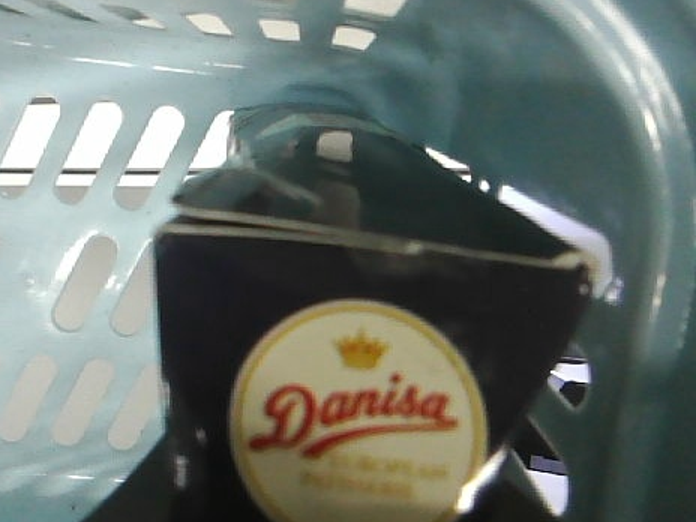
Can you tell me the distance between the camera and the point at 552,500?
0.132 metres

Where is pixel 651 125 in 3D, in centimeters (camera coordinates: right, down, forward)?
(3.5, -1.6, 8.9)

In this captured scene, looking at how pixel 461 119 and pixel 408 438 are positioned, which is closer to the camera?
pixel 408 438

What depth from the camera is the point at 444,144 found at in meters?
0.179

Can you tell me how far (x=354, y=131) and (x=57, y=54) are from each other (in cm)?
9.1

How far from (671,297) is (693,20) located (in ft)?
0.112

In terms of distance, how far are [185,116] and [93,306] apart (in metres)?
0.064

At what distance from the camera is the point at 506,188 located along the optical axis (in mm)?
146

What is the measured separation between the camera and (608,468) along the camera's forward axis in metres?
0.108

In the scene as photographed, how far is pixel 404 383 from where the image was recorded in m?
0.067

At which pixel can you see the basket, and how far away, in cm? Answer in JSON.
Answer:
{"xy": [2, 165], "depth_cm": 19.9}

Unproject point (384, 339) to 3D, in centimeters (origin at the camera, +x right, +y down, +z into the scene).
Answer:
(0.3, 0.7, 6.7)

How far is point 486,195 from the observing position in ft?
0.294

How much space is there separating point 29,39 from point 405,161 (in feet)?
0.407

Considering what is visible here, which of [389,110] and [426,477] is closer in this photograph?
[426,477]

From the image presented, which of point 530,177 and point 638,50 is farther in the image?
point 530,177

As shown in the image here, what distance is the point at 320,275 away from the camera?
0.220ft

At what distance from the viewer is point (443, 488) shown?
0.067m
